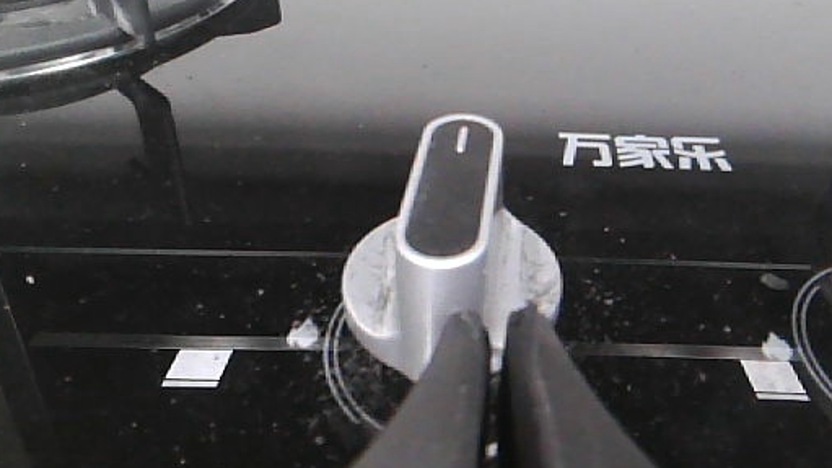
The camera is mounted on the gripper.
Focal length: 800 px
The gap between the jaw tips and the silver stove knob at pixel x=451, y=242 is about 0.9 in.
